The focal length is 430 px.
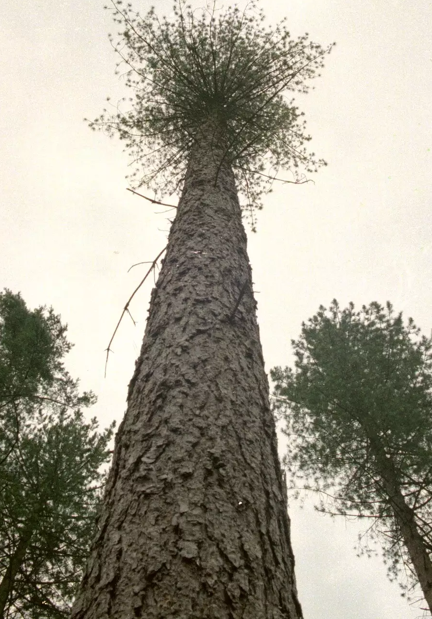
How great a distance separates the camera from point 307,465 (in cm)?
774

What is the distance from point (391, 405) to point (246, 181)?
4.25 m

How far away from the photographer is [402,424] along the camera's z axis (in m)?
6.75

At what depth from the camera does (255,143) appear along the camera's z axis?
6.69 metres

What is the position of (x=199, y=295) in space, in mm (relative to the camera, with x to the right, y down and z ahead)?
(-90, -76, 2412)

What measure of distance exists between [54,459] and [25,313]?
5.49 meters

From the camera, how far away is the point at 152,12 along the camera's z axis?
614 cm

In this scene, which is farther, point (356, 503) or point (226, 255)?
point (356, 503)

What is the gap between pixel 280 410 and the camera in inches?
339

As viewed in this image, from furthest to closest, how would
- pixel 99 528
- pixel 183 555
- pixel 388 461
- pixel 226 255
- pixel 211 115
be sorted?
pixel 388 461 > pixel 211 115 > pixel 226 255 > pixel 99 528 > pixel 183 555

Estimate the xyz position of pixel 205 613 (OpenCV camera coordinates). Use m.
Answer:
(-0.03, 0.79, 1.10)

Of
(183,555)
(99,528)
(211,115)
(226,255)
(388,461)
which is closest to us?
(183,555)

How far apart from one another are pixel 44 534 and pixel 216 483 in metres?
4.66

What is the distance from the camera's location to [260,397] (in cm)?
202

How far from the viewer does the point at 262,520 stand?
56.9 inches

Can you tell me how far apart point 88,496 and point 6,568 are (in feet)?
7.74

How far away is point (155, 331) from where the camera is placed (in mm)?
2279

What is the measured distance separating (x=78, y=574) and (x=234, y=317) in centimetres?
494

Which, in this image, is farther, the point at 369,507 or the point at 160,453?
the point at 369,507

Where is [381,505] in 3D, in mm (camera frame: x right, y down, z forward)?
(2769, 3292, 7025)

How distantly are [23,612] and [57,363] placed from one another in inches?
239

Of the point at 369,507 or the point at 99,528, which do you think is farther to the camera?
the point at 369,507

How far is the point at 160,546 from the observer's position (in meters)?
1.26
